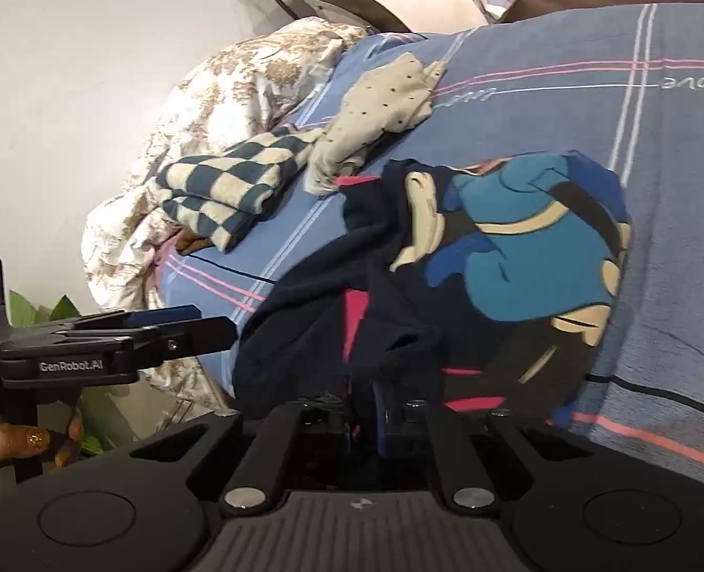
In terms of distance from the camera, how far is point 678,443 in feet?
0.369

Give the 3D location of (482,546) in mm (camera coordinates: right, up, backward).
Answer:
(18, -37, -44)

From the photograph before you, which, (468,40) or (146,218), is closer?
(468,40)

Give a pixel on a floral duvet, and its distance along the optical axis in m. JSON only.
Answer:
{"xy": [213, 121], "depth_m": 0.787}

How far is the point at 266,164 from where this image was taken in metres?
0.553

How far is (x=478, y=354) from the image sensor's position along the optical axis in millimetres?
177

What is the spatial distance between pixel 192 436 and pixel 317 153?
0.419 metres

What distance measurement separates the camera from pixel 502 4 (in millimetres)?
933

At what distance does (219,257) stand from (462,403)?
0.471m

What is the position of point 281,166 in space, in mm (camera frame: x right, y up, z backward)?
(-104, 174, -547)

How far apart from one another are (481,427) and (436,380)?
0.098m

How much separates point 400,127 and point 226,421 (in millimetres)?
424

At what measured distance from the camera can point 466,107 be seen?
1.336 feet

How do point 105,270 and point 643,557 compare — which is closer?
point 643,557

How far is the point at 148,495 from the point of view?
0.170 feet

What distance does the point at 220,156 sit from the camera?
1.885ft

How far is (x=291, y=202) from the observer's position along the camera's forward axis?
530mm

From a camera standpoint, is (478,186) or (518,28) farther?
(518,28)
